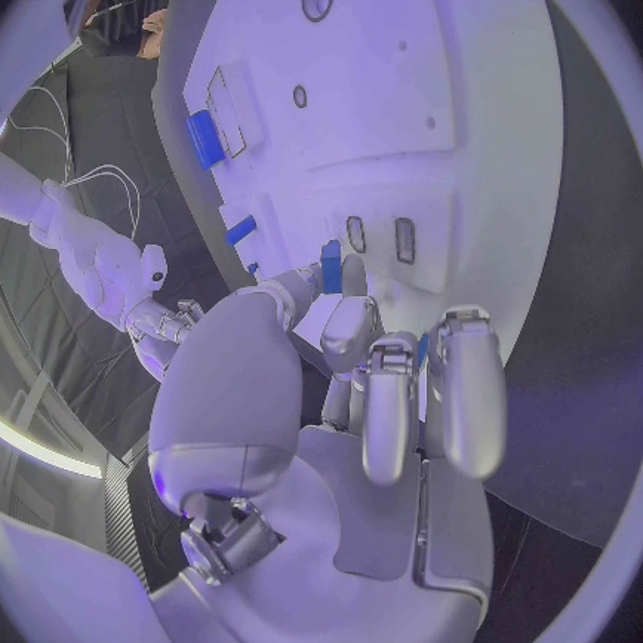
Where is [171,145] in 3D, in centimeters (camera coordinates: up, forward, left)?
(36.4, 35.8, 38.8)

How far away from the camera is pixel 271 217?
0.20 metres

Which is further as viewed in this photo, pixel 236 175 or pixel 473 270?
pixel 236 175

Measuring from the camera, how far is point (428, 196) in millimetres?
86

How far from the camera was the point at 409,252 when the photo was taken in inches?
4.42

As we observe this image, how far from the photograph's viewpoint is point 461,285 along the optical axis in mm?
104

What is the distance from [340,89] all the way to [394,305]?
12.7 cm

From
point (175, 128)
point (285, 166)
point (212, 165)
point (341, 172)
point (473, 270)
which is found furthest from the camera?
point (175, 128)

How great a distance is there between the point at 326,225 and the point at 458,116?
0.370ft

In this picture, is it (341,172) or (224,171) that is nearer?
(341,172)

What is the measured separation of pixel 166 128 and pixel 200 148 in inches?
13.82

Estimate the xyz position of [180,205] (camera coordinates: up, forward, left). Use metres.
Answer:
(0.477, 0.817, 0.725)

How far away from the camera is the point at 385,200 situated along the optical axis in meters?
0.10

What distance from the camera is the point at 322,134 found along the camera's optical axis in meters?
0.11

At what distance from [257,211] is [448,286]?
196 mm

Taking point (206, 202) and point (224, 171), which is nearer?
point (224, 171)

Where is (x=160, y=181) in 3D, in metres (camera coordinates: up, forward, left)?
(0.550, 0.710, 0.789)

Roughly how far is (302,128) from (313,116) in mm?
13

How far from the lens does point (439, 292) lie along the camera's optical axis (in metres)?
0.11

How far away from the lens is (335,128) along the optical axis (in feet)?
0.32

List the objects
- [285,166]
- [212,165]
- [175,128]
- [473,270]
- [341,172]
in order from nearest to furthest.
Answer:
[473,270]
[341,172]
[285,166]
[212,165]
[175,128]

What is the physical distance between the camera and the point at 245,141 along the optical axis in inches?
5.50

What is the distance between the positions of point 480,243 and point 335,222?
0.10m
